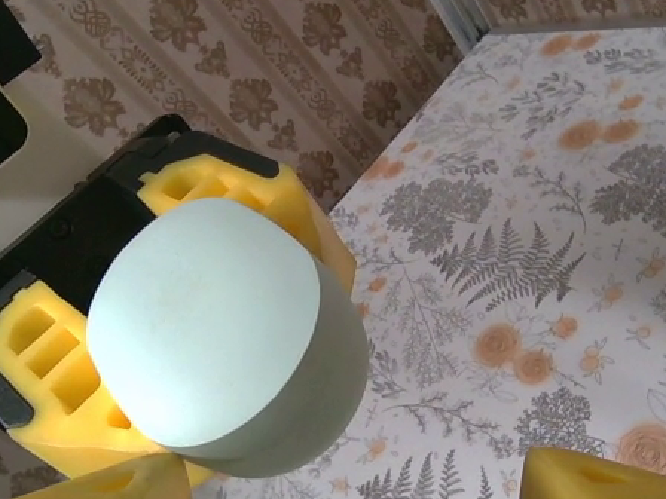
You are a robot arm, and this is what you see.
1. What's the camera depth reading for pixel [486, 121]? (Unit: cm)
68.3
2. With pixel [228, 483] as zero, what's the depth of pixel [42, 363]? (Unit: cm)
-44.7
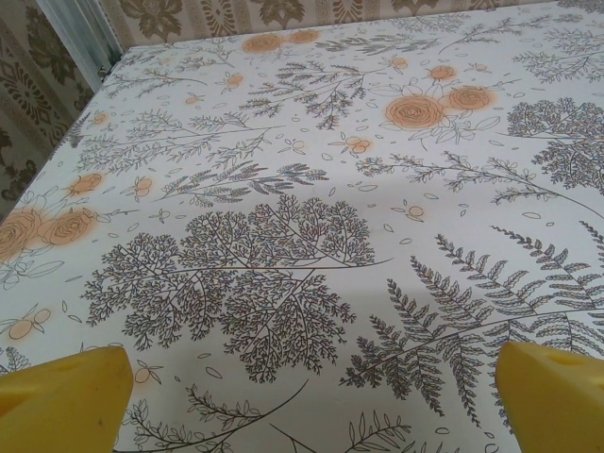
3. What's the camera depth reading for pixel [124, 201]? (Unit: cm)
23.9
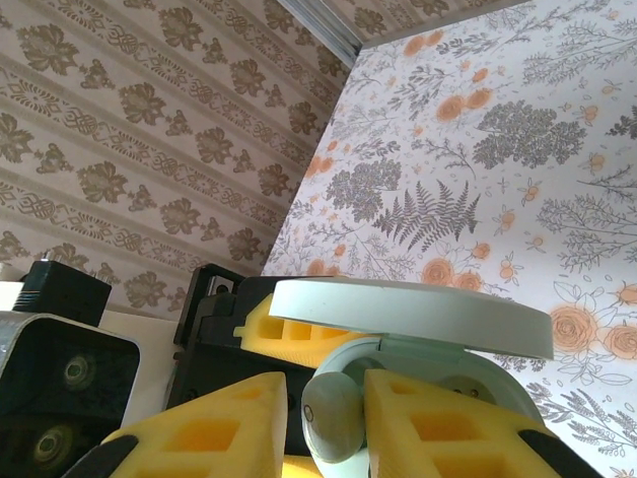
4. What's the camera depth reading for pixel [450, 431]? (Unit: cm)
7.2
